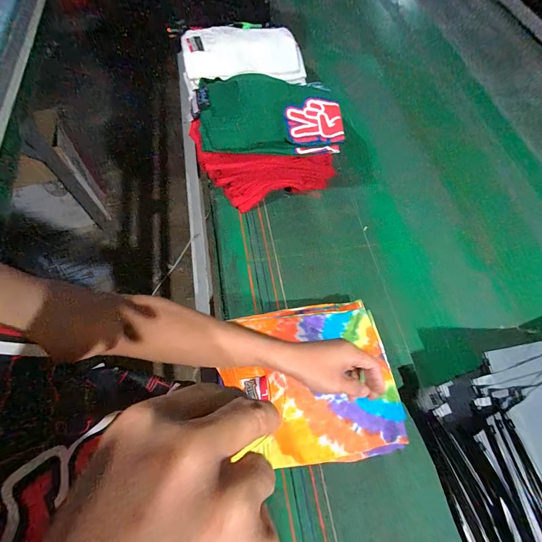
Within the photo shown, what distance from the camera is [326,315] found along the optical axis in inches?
20.77

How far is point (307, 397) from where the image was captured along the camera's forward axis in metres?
0.441

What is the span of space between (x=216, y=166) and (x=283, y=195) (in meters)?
0.173

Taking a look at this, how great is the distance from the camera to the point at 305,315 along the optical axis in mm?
535

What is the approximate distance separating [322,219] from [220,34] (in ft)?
1.803

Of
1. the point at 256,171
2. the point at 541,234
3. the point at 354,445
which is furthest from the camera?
the point at 541,234

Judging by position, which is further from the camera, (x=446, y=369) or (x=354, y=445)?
(x=446, y=369)

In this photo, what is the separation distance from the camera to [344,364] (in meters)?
0.363

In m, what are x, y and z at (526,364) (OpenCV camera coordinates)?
(0.424, 0.154, 0.490)

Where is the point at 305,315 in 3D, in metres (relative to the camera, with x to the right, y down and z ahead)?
(0.063, 0.080, 0.536)

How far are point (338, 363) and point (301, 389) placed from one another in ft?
0.379

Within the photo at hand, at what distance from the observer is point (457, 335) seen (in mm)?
559

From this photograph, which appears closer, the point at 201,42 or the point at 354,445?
the point at 354,445

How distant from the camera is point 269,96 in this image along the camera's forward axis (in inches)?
23.75

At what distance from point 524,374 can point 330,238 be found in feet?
1.484

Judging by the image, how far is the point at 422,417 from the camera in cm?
51.3

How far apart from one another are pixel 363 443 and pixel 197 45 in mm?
942

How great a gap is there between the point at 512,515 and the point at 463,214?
0.620 metres

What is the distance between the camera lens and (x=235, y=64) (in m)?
0.779

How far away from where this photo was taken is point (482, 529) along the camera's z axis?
0.445 meters

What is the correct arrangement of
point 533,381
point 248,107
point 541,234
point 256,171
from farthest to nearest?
point 541,234
point 256,171
point 248,107
point 533,381

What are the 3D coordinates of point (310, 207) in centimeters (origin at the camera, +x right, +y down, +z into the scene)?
(9.8, -15.9, 73.6)
